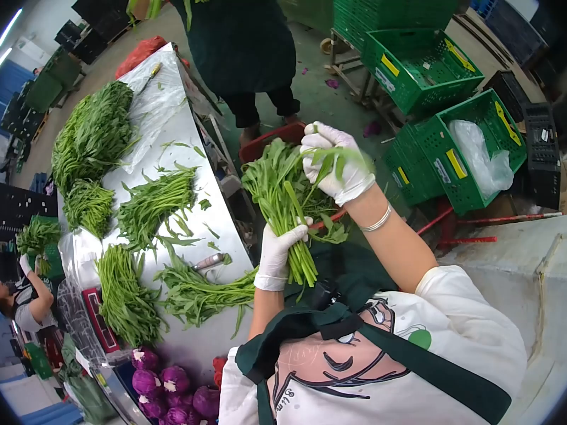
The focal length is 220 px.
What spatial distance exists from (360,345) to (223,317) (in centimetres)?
47.9

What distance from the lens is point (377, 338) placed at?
205 millimetres

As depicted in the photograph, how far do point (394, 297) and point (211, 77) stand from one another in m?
0.914

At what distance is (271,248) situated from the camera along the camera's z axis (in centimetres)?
35.0

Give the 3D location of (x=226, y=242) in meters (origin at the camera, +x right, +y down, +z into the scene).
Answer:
(-0.161, 0.085, 0.604)

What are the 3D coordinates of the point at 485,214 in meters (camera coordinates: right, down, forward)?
(1.340, 0.008, 0.976)

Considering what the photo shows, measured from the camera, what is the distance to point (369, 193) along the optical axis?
26.6cm

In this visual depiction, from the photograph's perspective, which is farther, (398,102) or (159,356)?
(398,102)

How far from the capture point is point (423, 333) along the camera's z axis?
6.76 inches

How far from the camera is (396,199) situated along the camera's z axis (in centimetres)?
126.0

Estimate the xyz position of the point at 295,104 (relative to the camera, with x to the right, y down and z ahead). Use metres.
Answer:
(0.075, -0.686, 1.269)

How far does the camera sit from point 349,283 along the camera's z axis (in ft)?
1.154

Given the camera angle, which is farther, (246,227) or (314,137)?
(246,227)

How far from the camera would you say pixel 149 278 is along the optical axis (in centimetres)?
62.7

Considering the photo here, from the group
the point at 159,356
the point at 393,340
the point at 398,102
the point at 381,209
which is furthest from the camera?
the point at 398,102

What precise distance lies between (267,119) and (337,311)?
1.499 m

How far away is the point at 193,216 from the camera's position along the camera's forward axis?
625 mm

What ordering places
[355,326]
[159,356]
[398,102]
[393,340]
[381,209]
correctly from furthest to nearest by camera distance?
[398,102], [159,356], [381,209], [355,326], [393,340]

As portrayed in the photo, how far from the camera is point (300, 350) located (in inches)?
9.43

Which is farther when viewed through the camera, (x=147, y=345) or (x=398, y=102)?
(x=398, y=102)

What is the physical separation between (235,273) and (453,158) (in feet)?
2.868

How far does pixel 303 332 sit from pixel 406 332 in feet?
0.553

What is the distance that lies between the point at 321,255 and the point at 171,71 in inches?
38.25
